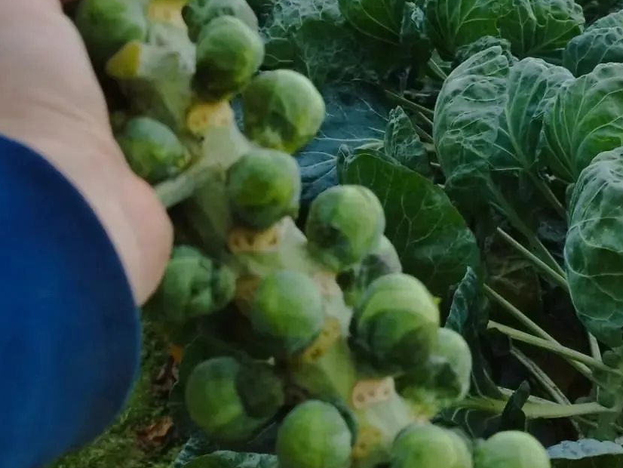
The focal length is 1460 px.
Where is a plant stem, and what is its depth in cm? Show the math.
Position in the image: (544, 344)
Edges: (488, 322), (602, 366)
Apparent span = √((602 - 488)² + (366 - 322)²) = 122 px
True span ≈ 11.5 cm
Distance from the camera = focal length × true span / apparent span = 1460 × 11.5 / 122 = 137.6 cm
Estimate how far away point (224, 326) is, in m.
1.064
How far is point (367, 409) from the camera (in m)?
1.012
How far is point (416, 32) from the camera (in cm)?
185.8
